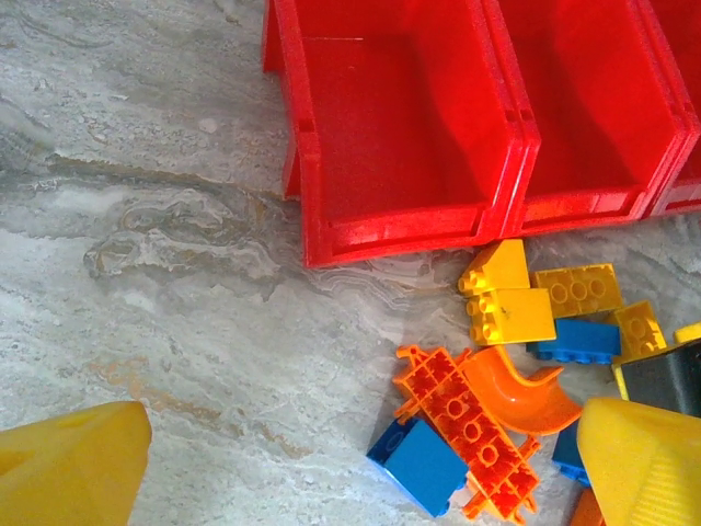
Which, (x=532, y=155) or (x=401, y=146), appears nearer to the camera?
(x=532, y=155)

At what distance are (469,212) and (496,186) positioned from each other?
0.021 meters

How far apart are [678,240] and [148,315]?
39.8cm

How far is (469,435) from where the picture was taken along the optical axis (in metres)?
0.246

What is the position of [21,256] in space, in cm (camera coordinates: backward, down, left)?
(-22.5, -0.4, 17.7)

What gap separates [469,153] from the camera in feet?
0.857

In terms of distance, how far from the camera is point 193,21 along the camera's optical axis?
28.4cm

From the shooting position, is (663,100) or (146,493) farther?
(663,100)

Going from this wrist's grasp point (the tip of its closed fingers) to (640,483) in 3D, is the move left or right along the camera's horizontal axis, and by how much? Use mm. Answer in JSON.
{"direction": "right", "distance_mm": 48}

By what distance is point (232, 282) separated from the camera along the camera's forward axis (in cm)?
25.0

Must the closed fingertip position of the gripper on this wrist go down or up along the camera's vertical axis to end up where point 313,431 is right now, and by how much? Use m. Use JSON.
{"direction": "down", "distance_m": 0.059}

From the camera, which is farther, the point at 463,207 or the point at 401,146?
the point at 401,146

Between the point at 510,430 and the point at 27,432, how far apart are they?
10.24 inches

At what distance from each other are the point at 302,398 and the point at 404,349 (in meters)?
0.065

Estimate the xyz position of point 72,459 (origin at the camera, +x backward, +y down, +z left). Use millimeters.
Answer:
(-71, 33, 47)

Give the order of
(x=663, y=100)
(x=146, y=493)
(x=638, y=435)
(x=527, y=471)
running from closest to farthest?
(x=638, y=435) → (x=146, y=493) → (x=527, y=471) → (x=663, y=100)

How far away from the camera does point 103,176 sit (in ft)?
0.804

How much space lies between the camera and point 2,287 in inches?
8.63

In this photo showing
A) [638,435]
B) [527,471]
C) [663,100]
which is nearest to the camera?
[638,435]

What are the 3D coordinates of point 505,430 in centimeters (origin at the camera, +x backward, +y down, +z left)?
(-26.9, 10.5, -9.4)

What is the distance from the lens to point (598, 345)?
0.870ft

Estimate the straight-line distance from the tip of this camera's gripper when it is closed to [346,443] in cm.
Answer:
16.6

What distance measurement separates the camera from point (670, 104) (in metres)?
0.266

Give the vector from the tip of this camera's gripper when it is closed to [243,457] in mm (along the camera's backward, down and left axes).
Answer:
(-136, 69, 61)

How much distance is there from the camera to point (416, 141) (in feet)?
0.985

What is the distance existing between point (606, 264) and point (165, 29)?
333 mm

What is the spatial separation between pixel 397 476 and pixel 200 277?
15.1cm
